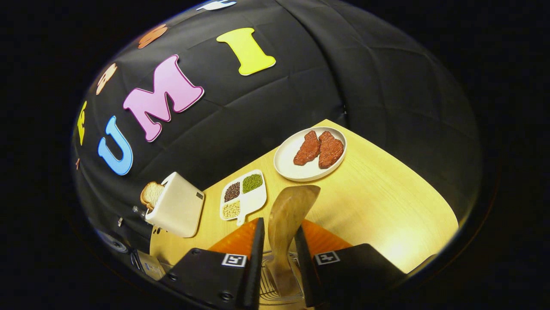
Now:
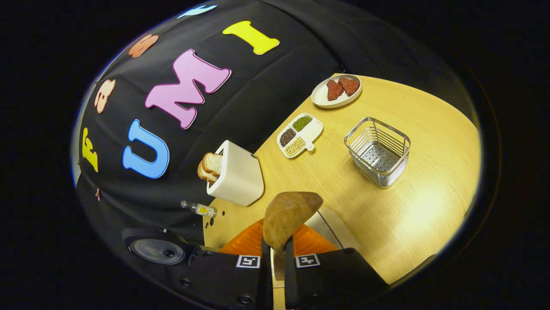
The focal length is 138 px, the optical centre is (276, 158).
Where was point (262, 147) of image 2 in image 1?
[212, 188]
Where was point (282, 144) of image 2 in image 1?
[225, 199]
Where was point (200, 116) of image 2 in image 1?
[164, 133]
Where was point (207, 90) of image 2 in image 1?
[175, 108]
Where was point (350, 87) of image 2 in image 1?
[329, 153]
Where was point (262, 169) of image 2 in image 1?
[202, 211]
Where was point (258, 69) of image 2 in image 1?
[235, 93]
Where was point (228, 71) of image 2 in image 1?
[201, 91]
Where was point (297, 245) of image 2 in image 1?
on the gripper
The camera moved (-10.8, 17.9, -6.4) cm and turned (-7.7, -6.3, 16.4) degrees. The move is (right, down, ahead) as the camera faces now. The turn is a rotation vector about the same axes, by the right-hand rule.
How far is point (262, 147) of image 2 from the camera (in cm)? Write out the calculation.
In image 1: (212, 188)
Lens distortion: too large to triangulate
Depth by eye ≈ 62.0 cm
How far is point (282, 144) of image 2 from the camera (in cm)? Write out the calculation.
In image 1: (225, 199)
Lens distortion: too large to triangulate
Depth by eye ≈ 50.0 cm
